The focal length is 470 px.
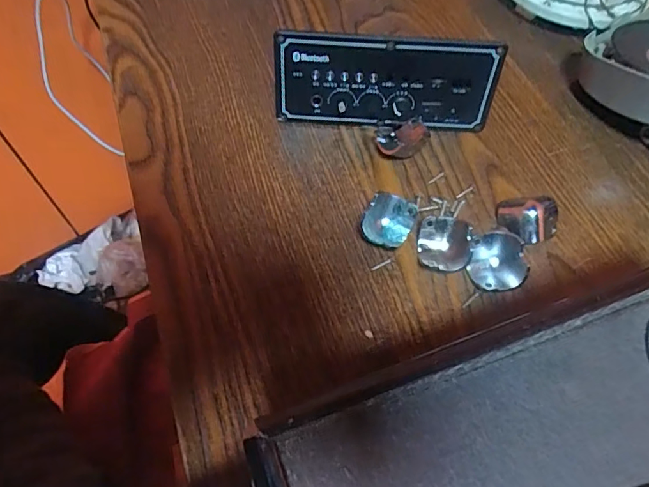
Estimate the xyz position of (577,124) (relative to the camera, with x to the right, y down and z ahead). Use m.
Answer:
(0.187, -0.088, 0.350)

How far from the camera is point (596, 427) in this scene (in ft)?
0.536

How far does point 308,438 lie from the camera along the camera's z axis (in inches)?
6.27

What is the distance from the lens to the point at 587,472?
15.7cm

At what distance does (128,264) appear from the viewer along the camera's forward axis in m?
0.787

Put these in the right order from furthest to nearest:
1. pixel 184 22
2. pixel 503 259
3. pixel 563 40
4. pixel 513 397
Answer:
pixel 184 22
pixel 563 40
pixel 503 259
pixel 513 397

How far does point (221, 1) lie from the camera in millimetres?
455

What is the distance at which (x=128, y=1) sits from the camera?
1.521 ft

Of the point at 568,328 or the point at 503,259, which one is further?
the point at 503,259

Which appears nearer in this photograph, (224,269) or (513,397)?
(513,397)

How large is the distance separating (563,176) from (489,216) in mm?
67

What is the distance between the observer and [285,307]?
0.278 meters

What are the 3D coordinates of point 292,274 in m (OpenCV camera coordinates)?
(-0.020, 0.019, 0.288)

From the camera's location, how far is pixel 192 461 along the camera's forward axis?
9.27 inches

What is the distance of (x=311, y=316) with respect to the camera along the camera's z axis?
27.5cm

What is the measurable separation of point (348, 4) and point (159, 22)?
22.1 centimetres

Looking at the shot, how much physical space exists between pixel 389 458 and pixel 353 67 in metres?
0.236

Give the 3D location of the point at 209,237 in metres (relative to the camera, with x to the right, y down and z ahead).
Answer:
(-0.073, -0.004, 0.303)

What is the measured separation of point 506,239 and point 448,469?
0.530ft

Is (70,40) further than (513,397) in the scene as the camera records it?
Yes

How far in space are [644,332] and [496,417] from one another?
0.070 metres

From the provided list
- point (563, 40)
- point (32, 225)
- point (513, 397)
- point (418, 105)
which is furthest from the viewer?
point (32, 225)

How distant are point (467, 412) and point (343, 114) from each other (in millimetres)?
225
